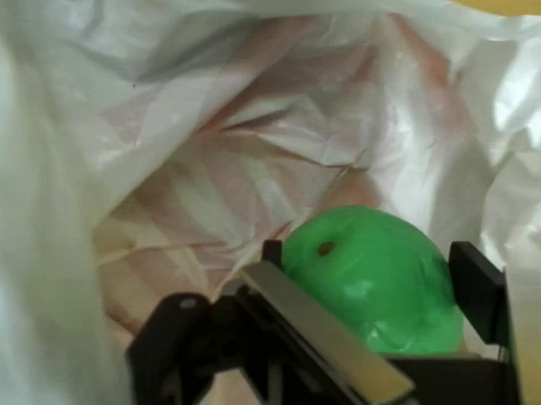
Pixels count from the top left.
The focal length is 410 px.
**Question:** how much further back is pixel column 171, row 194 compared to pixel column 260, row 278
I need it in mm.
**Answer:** 128 millimetres.

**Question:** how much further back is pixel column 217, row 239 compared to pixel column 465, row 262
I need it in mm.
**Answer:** 102 millimetres.

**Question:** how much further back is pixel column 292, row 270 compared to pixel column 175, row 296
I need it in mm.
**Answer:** 31 millimetres.

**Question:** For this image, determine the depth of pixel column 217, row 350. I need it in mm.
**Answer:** 112 millimetres.

